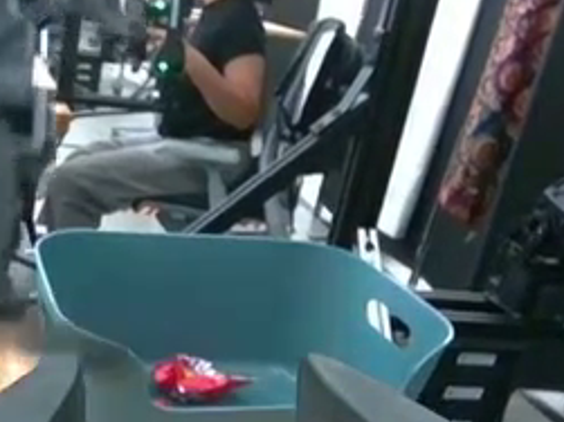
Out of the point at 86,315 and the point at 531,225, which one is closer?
the point at 86,315

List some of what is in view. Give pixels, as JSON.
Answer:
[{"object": "seated person", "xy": [194, 46]}]

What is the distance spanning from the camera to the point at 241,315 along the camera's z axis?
2.049ft

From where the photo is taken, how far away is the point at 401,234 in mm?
3610

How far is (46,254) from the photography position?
0.532 meters

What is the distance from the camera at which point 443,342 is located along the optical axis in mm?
499

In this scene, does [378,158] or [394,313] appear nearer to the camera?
[394,313]

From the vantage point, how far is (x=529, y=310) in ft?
2.867

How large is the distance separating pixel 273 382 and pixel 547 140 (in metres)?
2.018

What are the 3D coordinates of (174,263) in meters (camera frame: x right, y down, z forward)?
(-0.088, 0.043, 0.584)

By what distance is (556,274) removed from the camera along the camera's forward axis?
852mm

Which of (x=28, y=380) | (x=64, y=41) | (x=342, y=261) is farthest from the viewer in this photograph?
(x=64, y=41)

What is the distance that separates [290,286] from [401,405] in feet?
1.798

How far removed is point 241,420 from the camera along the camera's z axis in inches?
17.49

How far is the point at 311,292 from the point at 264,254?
0.180 ft

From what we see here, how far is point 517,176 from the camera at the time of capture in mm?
2496

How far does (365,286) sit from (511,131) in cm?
218.4

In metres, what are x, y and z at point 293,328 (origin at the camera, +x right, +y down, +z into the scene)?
(0.007, 0.103, 0.644)
